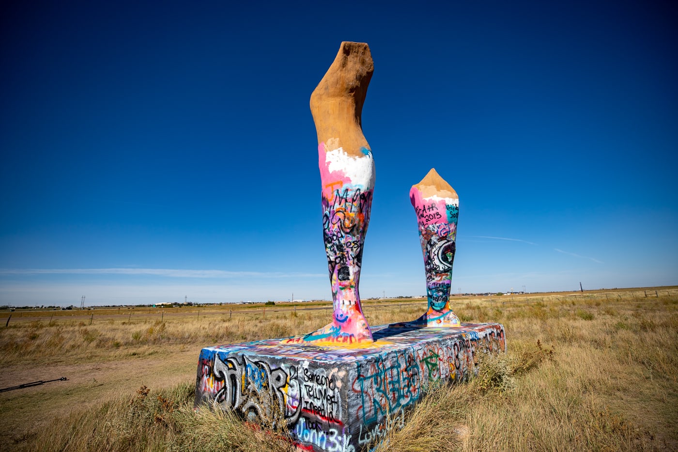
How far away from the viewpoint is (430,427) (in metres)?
3.30

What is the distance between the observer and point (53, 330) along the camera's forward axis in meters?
16.5

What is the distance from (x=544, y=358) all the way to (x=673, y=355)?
2.44 metres

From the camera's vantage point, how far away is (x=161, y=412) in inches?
169

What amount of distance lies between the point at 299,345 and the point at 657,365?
284 inches

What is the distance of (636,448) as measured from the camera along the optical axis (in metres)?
3.24

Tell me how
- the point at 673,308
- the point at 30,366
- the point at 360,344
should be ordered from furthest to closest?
the point at 673,308, the point at 30,366, the point at 360,344

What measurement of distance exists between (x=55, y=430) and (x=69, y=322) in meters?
26.2

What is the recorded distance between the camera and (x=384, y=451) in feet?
9.21

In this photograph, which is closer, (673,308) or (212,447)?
(212,447)

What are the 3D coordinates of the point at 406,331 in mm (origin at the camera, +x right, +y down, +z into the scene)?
(1256, 1962, 6043)

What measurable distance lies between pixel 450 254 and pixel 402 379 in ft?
14.0

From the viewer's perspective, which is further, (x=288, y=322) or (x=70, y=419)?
(x=288, y=322)

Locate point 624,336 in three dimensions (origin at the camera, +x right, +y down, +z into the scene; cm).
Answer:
(814, 316, 927)

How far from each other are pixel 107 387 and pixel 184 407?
3689mm

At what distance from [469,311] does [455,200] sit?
18.8 metres

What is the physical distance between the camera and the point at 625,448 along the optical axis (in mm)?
3197

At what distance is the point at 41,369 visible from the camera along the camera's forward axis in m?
8.69

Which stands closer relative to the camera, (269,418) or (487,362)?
(269,418)

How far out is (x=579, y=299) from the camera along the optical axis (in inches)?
1545

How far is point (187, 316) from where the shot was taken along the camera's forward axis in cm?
3186

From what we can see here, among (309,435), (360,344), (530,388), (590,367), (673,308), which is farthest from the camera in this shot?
(673,308)

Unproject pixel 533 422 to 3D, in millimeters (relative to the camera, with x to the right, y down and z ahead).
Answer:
(2229, 2242, 3717)
